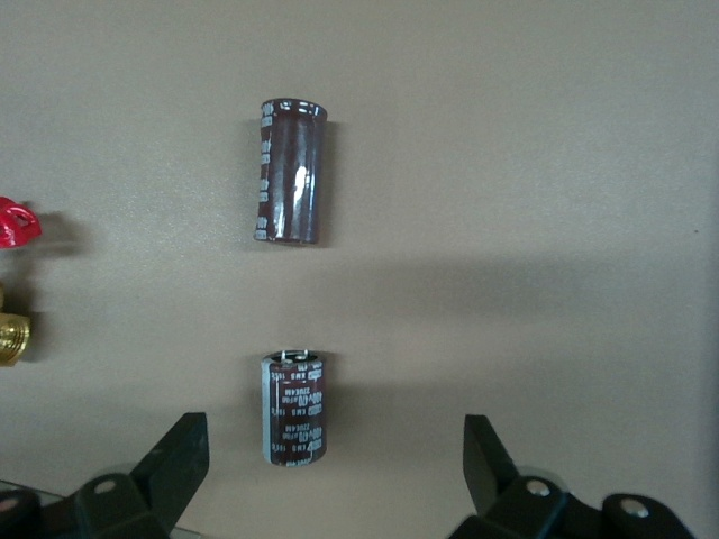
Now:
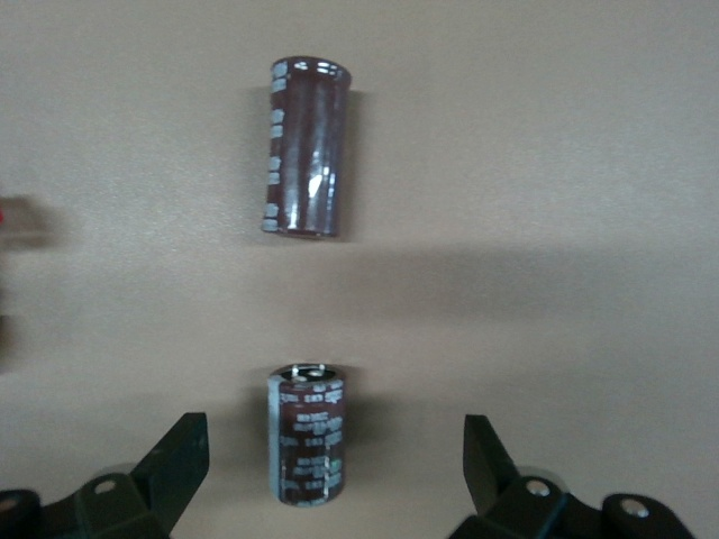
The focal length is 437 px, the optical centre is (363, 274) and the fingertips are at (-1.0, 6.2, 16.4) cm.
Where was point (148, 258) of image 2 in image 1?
[160, 263]
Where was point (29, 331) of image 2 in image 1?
[62, 325]
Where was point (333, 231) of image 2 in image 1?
[313, 239]
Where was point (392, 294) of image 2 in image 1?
[366, 291]
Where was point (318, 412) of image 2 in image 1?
[302, 387]
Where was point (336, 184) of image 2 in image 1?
[315, 201]
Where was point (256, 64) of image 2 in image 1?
[249, 101]
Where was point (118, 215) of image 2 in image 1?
[135, 227]
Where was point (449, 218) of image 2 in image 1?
[413, 226]
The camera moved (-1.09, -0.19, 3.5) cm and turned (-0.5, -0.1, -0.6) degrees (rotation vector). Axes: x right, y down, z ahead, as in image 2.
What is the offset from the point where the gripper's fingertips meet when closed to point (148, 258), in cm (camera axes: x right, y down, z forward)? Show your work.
Same point in image 1: (160, 263)
Lens distortion: small
Without the rotation = (160, 263) rotated by (0.5, 0.1, 0.6) degrees = (161, 257)
Shift in x = 161 - 148 = 13 px
Pixels from centre = 161 - 363 = -202 px
Depth = (focal length × move right - pixels from centre × move ahead) / shift = (437 × (-1.09) - (-202) × 3.5) / 13 = (-476.33 - (-707)) / 13 = 230.67 / 13 = 17.7 cm
Right of the camera = (x - centre x) × depth / focal length = (148 - 363) × 17.7 / 437 = -8.7 cm
Down from the camera = (y - centre y) × depth / focal length = (258 - 274) × 17.7 / 437 = -0.6 cm
From the fingertips = (right, down, depth) - fingertips = (-8.7, -0.6, 17.7) - (-1.0, 6.2, 16.4) = (-7.7, -6.8, 1.3) cm
Between the fingers? no
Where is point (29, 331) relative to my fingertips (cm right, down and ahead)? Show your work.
Same point in image 1: (62, 325)
Lens distortion: small
Without the rotation = (62, 325) rotated by (0.5, 0.1, 0.6) degrees = (63, 318)
Shift in x = 63 - 29 = 34 px
Pixels from centre = 63 - 363 = -300 px
Depth = (focal length × move right - pixels from centre × move ahead) / shift = (437 × (-1.09) - (-300) × 3.5) / 34 = (-476.33 - (-1050)) / 34 = 573.67 / 34 = 16.9 cm
Right of the camera ≈ -13.1 cm
Down from the camera ≈ 2.3 cm
From the fingertips = (right, down, depth) - fingertips = (-13.1, 2.3, 16.9) - (-1.0, 6.2, 16.4) = (-12.1, -3.9, 0.5) cm
Between the fingers? no
